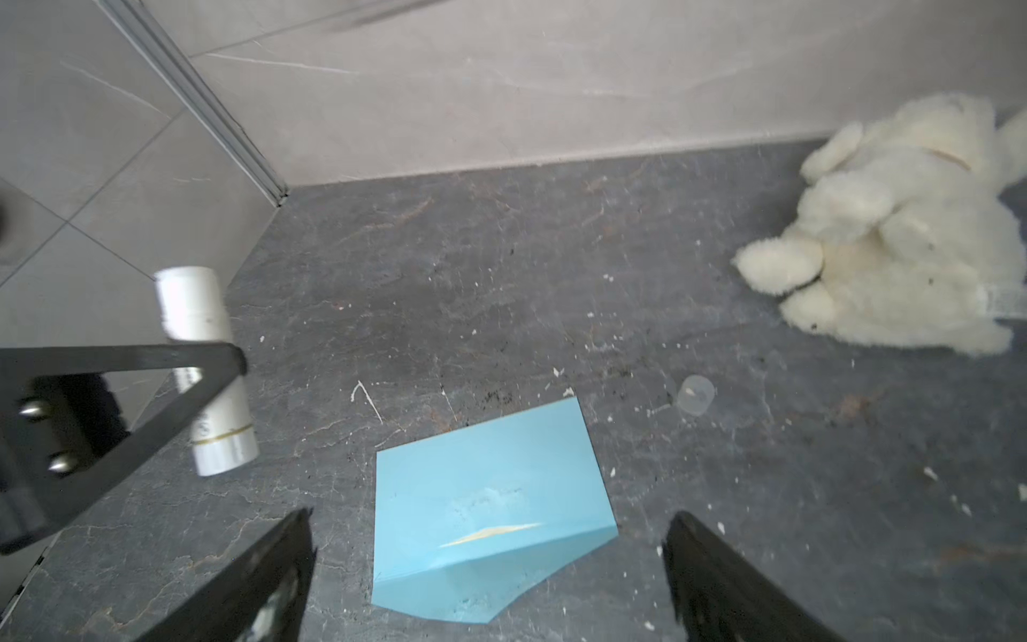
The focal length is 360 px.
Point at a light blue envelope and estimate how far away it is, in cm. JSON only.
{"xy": [490, 496], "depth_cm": 33.6}
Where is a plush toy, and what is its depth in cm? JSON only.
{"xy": [904, 230], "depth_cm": 25.1}
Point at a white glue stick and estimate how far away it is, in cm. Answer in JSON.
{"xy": [194, 315], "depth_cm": 17.0}
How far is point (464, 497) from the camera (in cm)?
34.1
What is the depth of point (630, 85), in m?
0.482
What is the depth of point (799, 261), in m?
0.317
